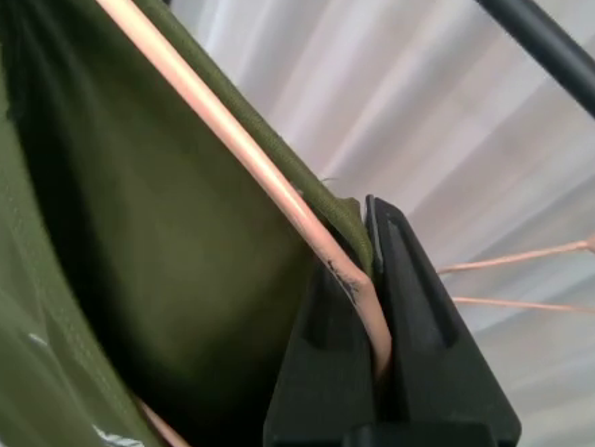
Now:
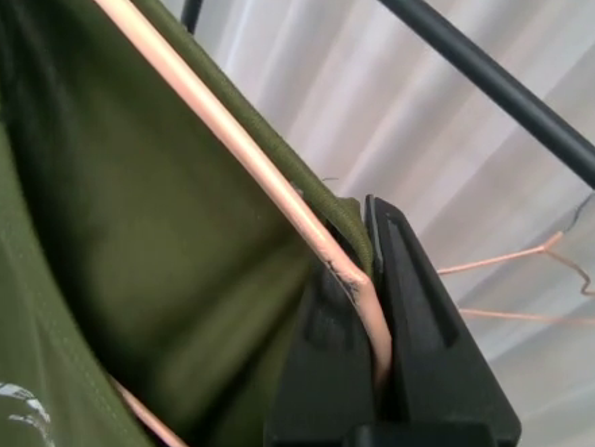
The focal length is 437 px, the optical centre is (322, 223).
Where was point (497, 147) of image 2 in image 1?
[515, 107]
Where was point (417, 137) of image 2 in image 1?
[426, 93]
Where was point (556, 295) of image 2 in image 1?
[563, 266]
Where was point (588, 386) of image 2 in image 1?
[587, 358]
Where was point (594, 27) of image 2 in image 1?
out of view
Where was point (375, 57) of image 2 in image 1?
[384, 2]
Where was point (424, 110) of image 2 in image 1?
[435, 64]
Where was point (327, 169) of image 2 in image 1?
[327, 125]
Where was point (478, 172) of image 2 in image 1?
[490, 134]
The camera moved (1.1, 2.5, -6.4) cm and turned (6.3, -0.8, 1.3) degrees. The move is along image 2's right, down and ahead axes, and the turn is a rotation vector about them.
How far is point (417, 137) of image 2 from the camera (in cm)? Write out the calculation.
Match in image 1: (426, 93)
Lens distortion: small
Without the rotation = (426, 93) rotated by (-6.3, 0.8, -1.3) degrees = (427, 141)
Parallax in x = 427 - 417 = 10 px
Pixels from centre = 427 - 322 = 105 px
Depth = (focal length * move right - pixels from centre * move ahead) / parallax = (437 * 1.1 - 105 * (-6.4)) / 10 = (480.7 - (-672)) / 10 = 1152.7 / 10 = 115.3 cm
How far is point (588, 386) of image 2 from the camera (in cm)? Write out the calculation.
Match in image 1: (587, 358)
Lens distortion: too large to triangulate
Estimated depth ≈ 108.0 cm
